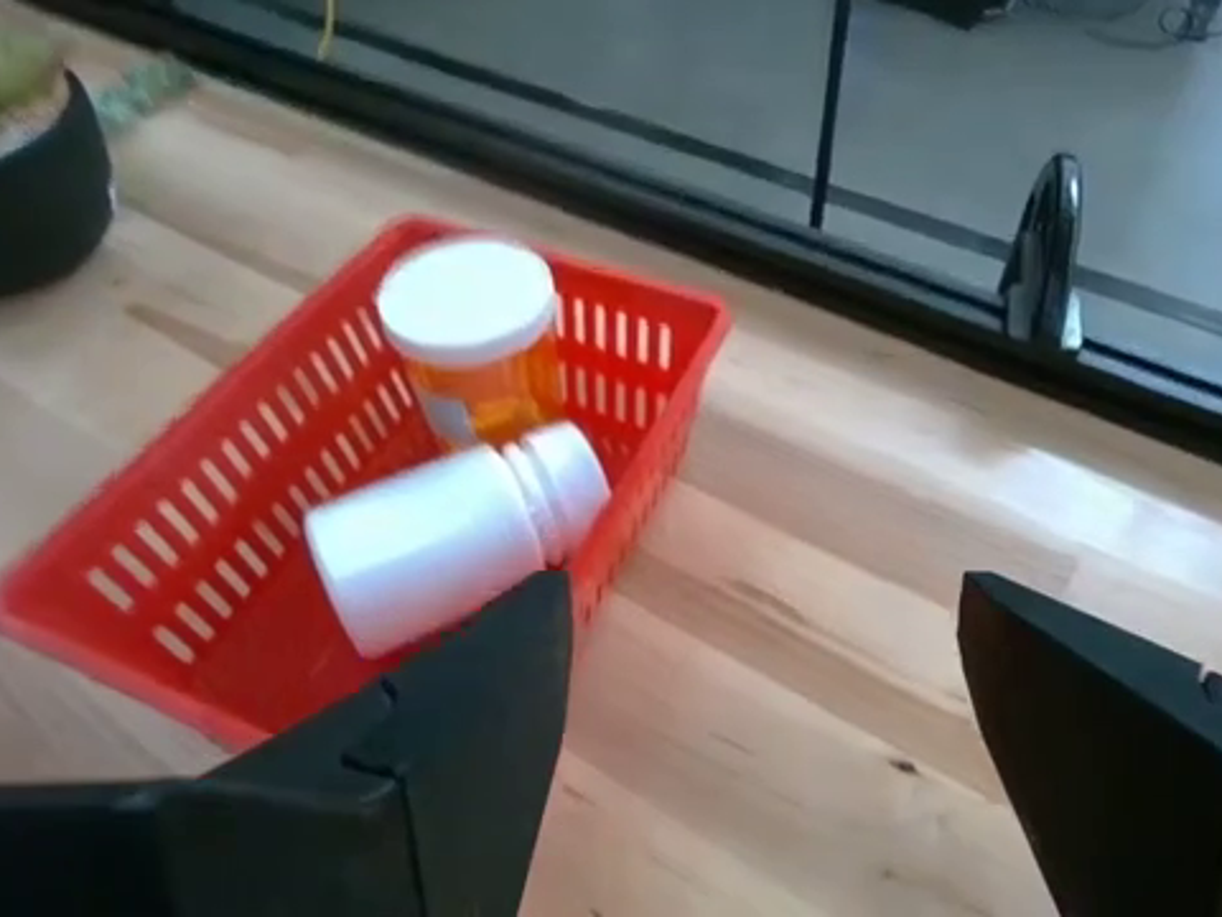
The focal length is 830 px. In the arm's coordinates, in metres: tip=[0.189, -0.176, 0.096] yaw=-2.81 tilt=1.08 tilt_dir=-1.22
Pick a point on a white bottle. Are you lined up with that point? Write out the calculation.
White bottle: at (439, 536)
Where the gripper would land if it went straight down: (766, 848)
Gap right in the picture ≈ -0.078 m
Gap up in the picture ≈ 0.060 m
Picture right, in the arm's axes = (cos(yaw), sin(yaw)) = (cos(-2.81), sin(-2.81)) = (-0.946, -0.326)
Picture up, in the arm's axes = (-sin(yaw), cos(yaw)) = (0.326, -0.946)
Move = gap right × picture right + gap up × picture up = -0.078 × (-0.946, -0.326) + 0.060 × (0.326, -0.946) = (0.093, -0.031) m
Target = tip + move = (0.189, -0.176) + (0.093, -0.031) = (0.282, -0.207) m
Distance to move = √(0.093² + (-0.031)²) = 0.098 m
Lined up (within 0.02 m)? 0.098 ≥ 0.02, so no
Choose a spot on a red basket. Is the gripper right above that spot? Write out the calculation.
Red basket: at (166, 589)
Where the gripper would land if it went straight down: (766, 848)
Gap right in the picture ≈ -0.146 m
Gap up in the picture ≈ 0.050 m
Picture right, in the arm's axes = (cos(yaw), sin(yaw)) = (cos(-2.81), sin(-2.81)) = (-0.946, -0.326)
Picture up, in the arm's axes = (-sin(yaw), cos(yaw)) = (0.326, -0.946)
Move = gap right × picture right + gap up × picture up = -0.146 × (-0.946, -0.326) + 0.050 × (0.326, -0.946) = (0.154, 0.000) m
Target = tip + move = (0.189, -0.176) + (0.154, 0.000) = (0.343, -0.176) m
Distance to move = √(0.154² + 0.000²) = 0.154 m
Lined up (within 0.02 m)? 0.154 ≥ 0.02, so no
